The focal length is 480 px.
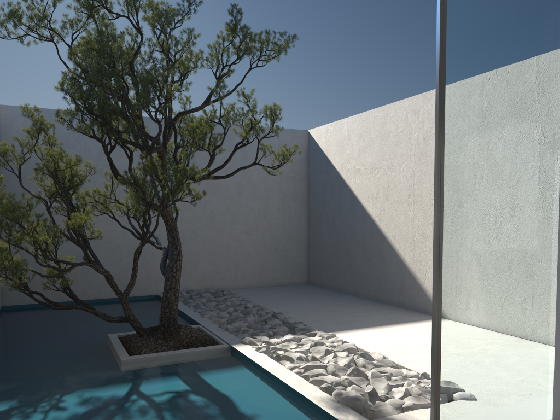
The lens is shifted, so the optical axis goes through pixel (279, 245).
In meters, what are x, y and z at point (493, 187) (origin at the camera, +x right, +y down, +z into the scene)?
(1.10, -0.30, 2.50)

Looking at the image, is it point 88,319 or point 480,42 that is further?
point 88,319

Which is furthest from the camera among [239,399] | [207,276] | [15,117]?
[207,276]

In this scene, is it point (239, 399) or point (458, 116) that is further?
point (239, 399)

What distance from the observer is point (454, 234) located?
2.40 m

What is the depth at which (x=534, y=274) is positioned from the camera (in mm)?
2676

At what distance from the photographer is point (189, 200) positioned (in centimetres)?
776

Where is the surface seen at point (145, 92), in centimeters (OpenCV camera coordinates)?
(-96, -110, 347)

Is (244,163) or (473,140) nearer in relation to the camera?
(473,140)

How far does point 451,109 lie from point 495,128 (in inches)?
12.2

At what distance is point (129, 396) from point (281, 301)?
12.1 feet

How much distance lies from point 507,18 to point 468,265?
4.22 ft

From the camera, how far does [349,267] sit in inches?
299

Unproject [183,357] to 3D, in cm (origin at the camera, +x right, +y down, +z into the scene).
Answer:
(-88, 103, 440)

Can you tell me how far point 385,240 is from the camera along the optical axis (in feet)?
22.2

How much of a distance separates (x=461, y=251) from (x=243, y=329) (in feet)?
10.6

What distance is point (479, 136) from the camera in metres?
2.44

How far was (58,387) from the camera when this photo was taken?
365 centimetres

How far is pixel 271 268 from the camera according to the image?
8.47m

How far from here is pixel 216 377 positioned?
386cm

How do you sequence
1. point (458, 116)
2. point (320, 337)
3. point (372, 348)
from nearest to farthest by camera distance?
1. point (458, 116)
2. point (372, 348)
3. point (320, 337)

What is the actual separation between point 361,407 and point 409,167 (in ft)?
13.0

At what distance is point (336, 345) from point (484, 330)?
7.22 feet
